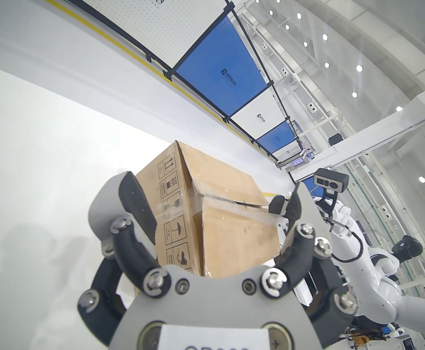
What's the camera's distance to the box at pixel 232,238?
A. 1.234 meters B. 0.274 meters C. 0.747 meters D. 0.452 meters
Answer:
B.
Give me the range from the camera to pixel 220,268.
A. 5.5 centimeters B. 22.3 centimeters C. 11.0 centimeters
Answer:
B.
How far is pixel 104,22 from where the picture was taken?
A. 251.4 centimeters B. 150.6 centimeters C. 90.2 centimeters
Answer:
B.
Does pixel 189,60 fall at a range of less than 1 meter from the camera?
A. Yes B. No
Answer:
B.
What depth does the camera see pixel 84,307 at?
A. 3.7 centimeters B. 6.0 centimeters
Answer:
B.
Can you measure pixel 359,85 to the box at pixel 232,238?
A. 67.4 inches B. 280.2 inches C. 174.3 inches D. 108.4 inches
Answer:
B.
